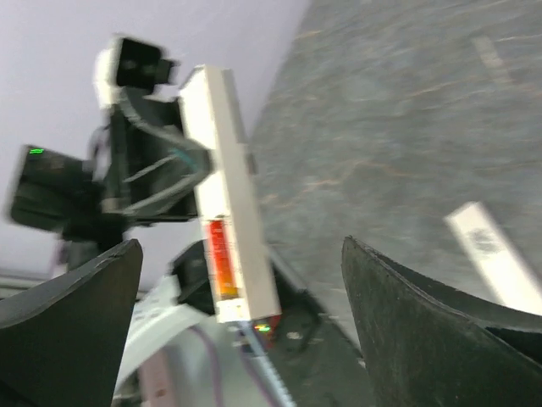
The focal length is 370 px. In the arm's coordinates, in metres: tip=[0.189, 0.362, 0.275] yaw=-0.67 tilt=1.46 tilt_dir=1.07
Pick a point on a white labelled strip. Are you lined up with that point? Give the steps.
White labelled strip: pixel (513, 281)
Where the gripper would land if lowered straight down: (522, 314)
Gap right in the picture ~ 0.003 m
Gap up in the picture ~ 0.024 m
Picture right, in the arm's axes = (cos(yaw), sin(yaw)) = (cos(-0.67), sin(-0.67)) = (0.784, -0.621)
Picture up, in the arm's axes = (-sin(yaw), cos(yaw)) = (0.621, 0.784)
Move = gap right * picture right + gap up * picture up = 0.003 * (0.784, -0.621) + 0.024 * (0.621, 0.784) = (0.017, 0.017) m
Goal = tip + move = (0.189, 0.362) + (0.017, 0.017) = (0.206, 0.379) m
Length of the move = sqrt(0.017**2 + 0.017**2) = 0.024 m
Lined up (within 0.02 m)? 0.024 >= 0.02, so no
